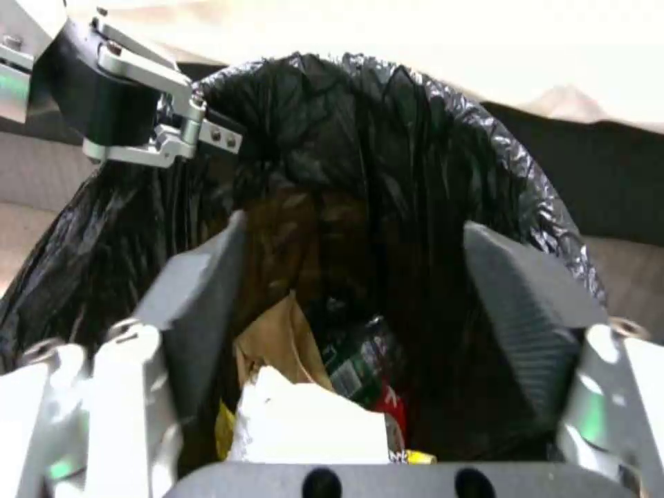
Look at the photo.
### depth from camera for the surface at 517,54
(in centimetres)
That's 39.0 centimetres.

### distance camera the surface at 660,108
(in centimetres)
About 37.5 centimetres from the camera.

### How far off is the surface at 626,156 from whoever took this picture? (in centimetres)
It's about 43.7 centimetres away.

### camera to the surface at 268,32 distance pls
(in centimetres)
Estimated at 42.8 centimetres.

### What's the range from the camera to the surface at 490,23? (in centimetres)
It's roughly 38.5 centimetres from the lens.

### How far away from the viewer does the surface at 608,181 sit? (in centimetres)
I'd estimate 45.5 centimetres.

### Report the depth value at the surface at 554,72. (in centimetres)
It's about 39.0 centimetres away.

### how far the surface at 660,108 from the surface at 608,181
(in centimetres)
Estimated: 9.4 centimetres.

